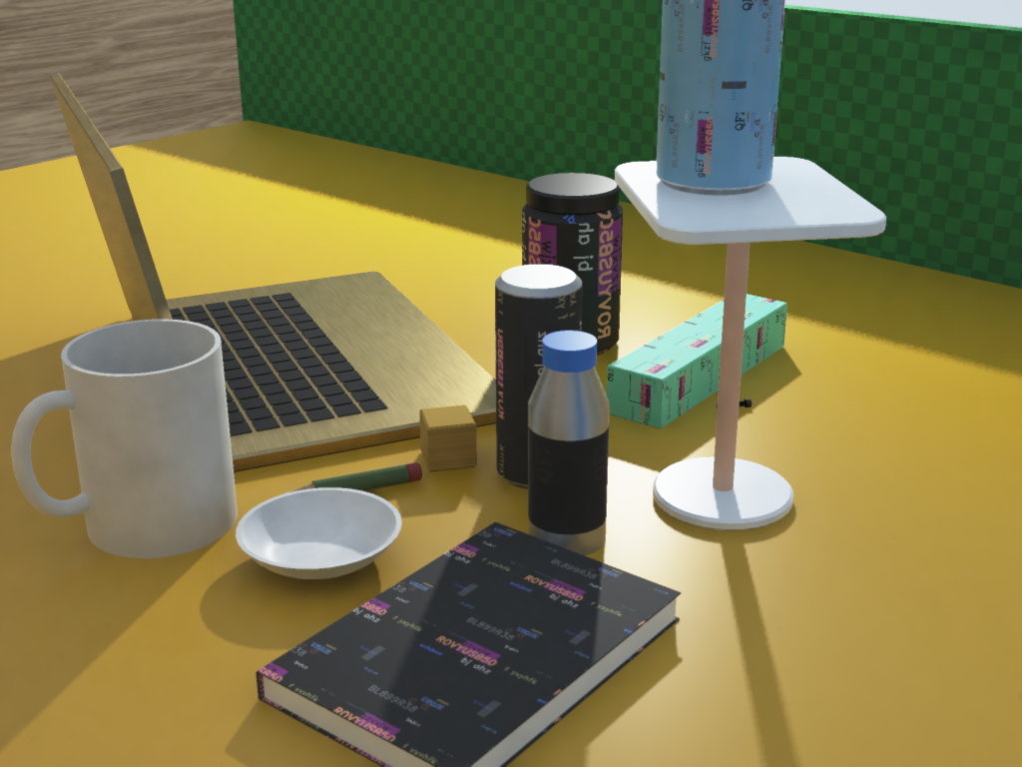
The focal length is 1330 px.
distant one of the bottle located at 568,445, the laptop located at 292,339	The laptop.
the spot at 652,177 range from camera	77.9 centimetres.
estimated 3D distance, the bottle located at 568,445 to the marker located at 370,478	15.7 centimetres.
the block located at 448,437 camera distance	85.6 centimetres.
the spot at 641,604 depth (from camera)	68.8 centimetres.
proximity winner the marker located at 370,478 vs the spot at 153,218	The marker located at 370,478.
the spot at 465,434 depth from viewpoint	85.8 centimetres.
